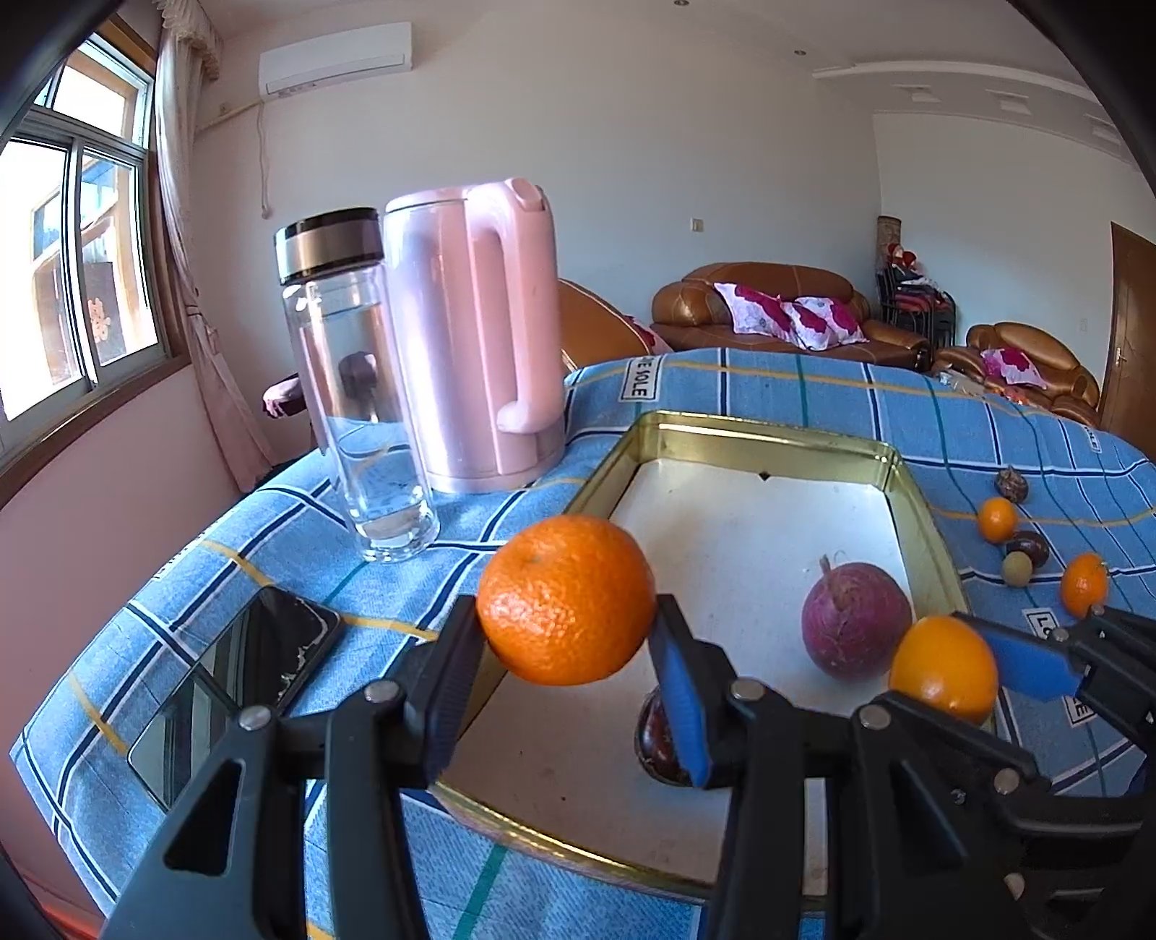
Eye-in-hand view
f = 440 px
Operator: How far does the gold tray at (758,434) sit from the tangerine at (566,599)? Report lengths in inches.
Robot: I get 10.0 in.
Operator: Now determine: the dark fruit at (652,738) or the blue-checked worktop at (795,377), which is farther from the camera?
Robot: Probably the blue-checked worktop.
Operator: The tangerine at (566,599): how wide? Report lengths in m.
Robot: Approximately 0.044 m.
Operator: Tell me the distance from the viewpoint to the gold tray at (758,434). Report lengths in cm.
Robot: 29.8 cm from the camera.
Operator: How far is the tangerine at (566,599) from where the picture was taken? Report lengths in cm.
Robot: The camera is 9.8 cm from the tangerine at (566,599).
